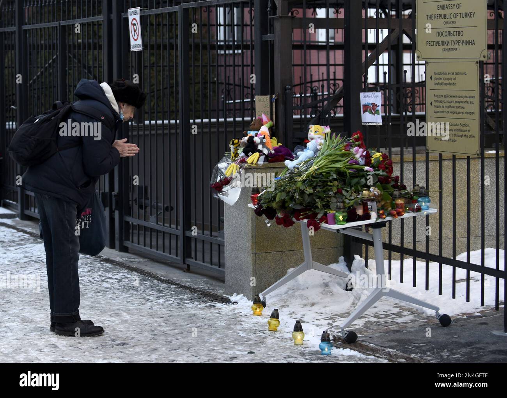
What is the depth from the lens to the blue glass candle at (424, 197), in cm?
549.6
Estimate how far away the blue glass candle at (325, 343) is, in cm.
492.2
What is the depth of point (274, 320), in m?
5.500
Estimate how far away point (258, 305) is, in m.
5.906
